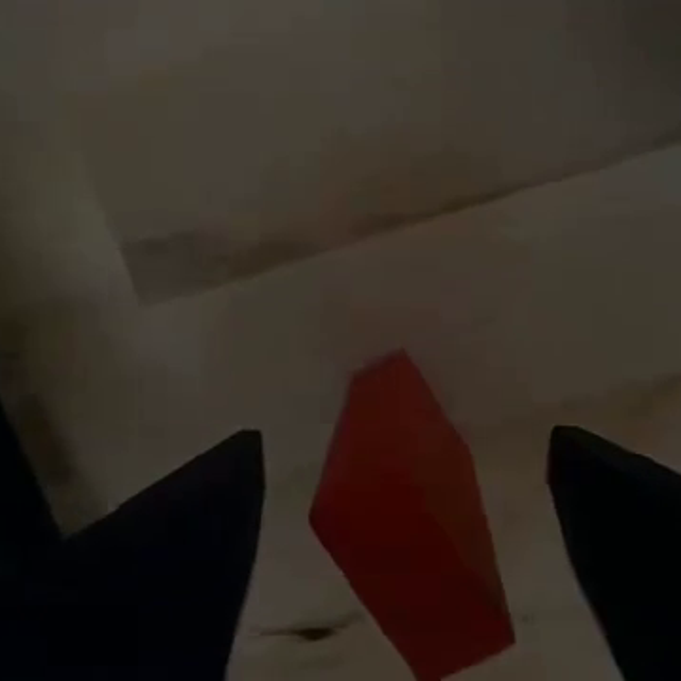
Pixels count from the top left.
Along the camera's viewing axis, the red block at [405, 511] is 8.4 cm out.
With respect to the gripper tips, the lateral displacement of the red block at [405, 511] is 0.3 cm left.
